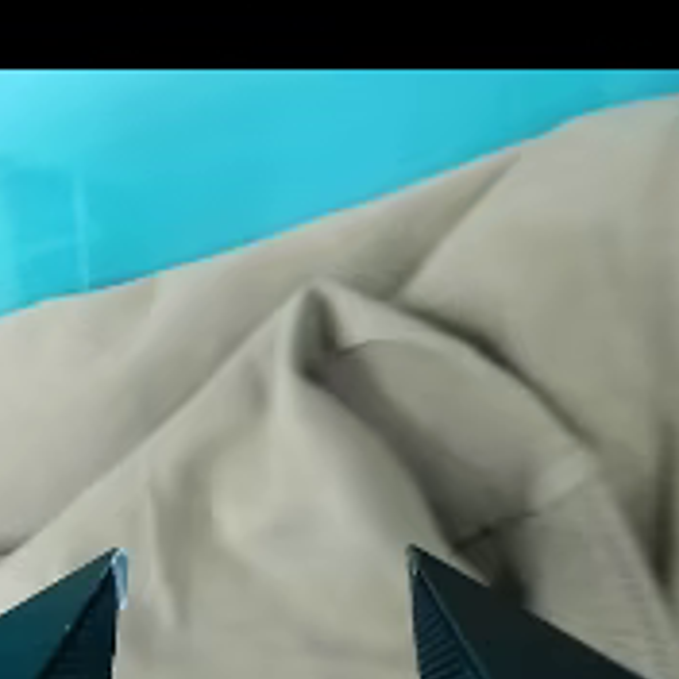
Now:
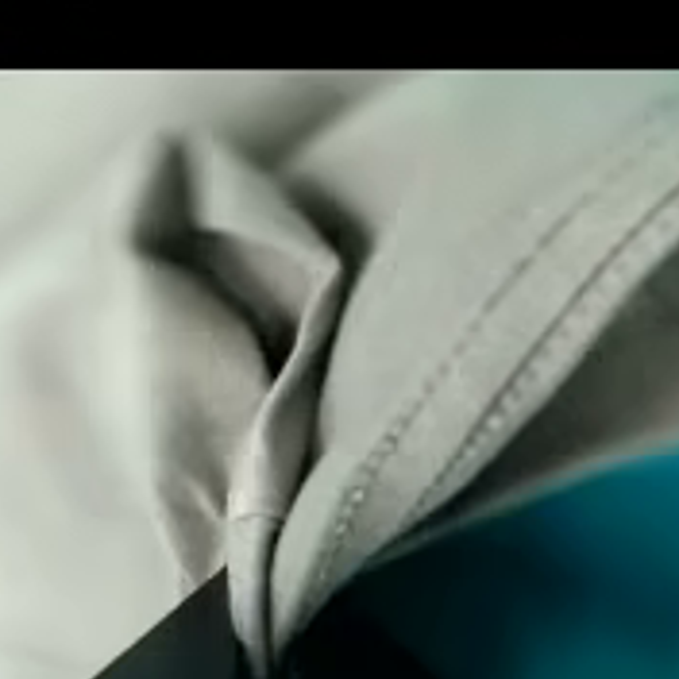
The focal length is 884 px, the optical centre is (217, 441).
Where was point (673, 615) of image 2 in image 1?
out of view
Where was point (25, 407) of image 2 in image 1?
[166, 547]
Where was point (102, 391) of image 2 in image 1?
[239, 509]
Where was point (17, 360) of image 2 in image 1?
[156, 508]
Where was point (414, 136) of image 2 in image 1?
[459, 253]
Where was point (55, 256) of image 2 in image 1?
[185, 413]
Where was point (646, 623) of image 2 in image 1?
out of view
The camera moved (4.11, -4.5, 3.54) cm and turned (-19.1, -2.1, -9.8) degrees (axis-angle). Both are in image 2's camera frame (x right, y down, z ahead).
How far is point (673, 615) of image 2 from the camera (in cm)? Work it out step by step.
Match in image 1: out of view, so can't triangulate
Estimated depth ≈ 13.2 cm
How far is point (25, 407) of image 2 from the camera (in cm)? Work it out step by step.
Match in image 1: (166, 547)
Lens distortion: small
Corrected for the turn = (166, 547) rotated by (19.1, 2.1, 9.8) degrees = (206, 243)
Shift in x = 206 − 25 = 181 px
Pixels from centre = 206 − 217 = -11 px
Depth = (focal length × move right − pixels from centre × move ahead) ÷ shift = (884 × 4.11 − (-11) × 3.54) ÷ 181 = (3633.24 − (-38.94)) ÷ 181 = 3672.18 ÷ 181 = 20.3 cm
